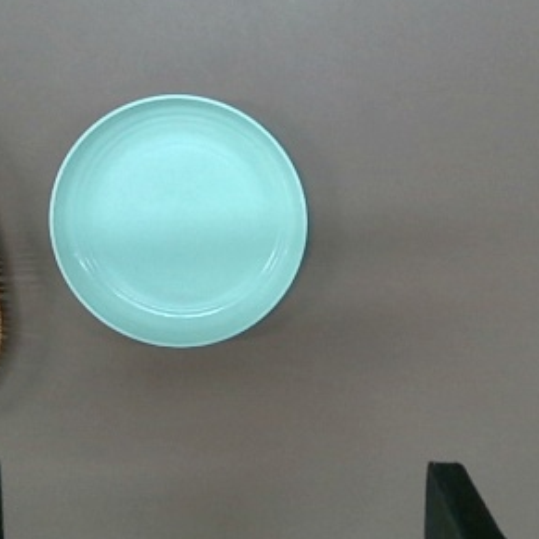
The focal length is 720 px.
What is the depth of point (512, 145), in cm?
56.7
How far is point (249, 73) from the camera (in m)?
0.556
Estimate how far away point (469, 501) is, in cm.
13.1
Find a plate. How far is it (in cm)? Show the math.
Pixel: (178, 221)
Endpoints: (87, 130), (270, 312)
Apparent size = sqrt((270 - 87)^2 + (312 - 130)^2) = 258 px
Actual size: about 19.9 cm
Distance = focal length * actual size / apparent size = 720 * 19.9 / 258 = 55.5 cm
